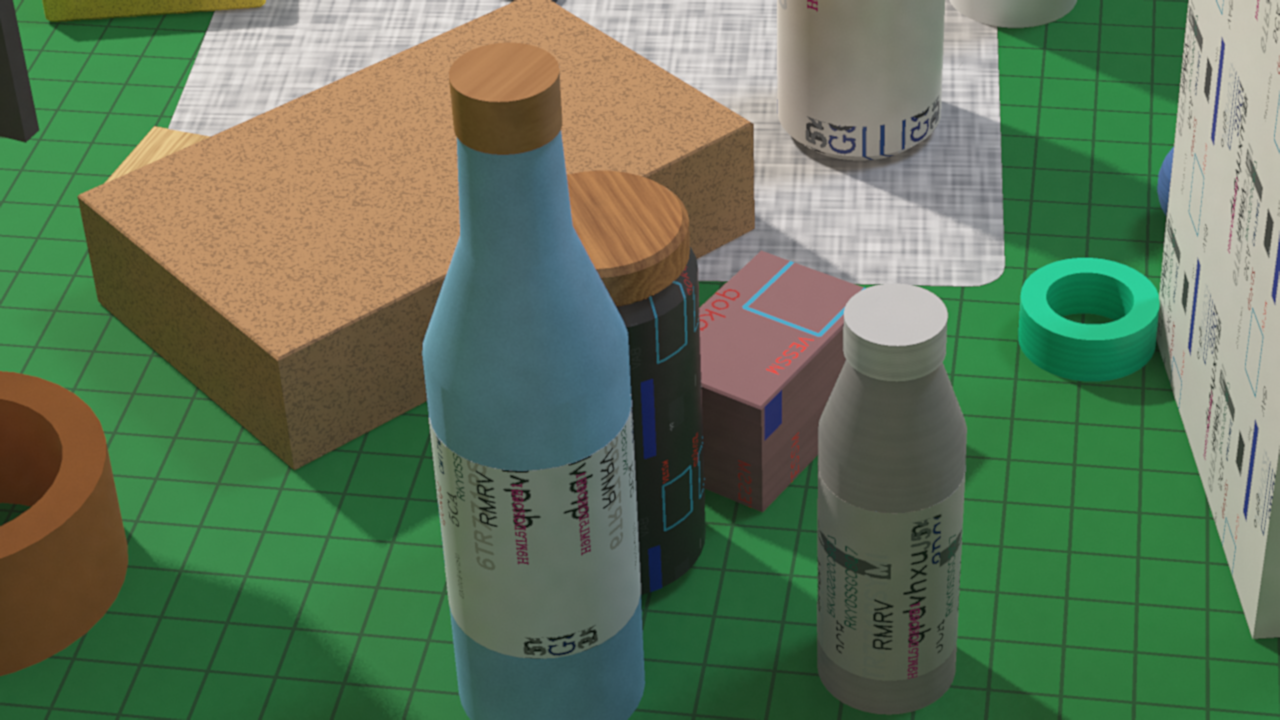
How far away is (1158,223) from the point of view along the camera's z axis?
1.071 metres

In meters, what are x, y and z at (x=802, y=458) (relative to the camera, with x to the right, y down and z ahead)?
(0.057, 0.034, 0.957)

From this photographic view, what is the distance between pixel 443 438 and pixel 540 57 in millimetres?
121

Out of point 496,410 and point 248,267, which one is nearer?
point 496,410

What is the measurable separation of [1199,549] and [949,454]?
0.499ft

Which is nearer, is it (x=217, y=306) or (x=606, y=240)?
(x=606, y=240)

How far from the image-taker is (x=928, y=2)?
3.519ft

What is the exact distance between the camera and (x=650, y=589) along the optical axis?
2.973ft

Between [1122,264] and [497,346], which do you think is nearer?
[497,346]

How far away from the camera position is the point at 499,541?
808 mm

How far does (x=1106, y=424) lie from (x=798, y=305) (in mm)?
119

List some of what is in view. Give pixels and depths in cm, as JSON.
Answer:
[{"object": "box", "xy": [768, 374], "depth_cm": 92.9}, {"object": "bottle", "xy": [531, 419], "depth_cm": 77.8}]

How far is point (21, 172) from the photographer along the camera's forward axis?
1.128 meters

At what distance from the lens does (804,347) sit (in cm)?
94.0

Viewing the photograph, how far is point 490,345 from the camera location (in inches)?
30.34

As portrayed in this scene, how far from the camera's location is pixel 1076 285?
101.9 centimetres

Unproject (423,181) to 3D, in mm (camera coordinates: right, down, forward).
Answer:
(-81, -66, 1022)

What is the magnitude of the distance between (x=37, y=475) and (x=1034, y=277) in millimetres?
367
